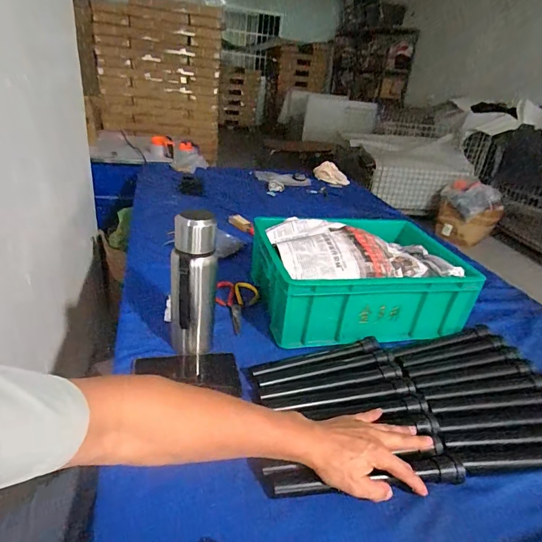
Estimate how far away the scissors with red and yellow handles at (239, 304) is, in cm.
80.5
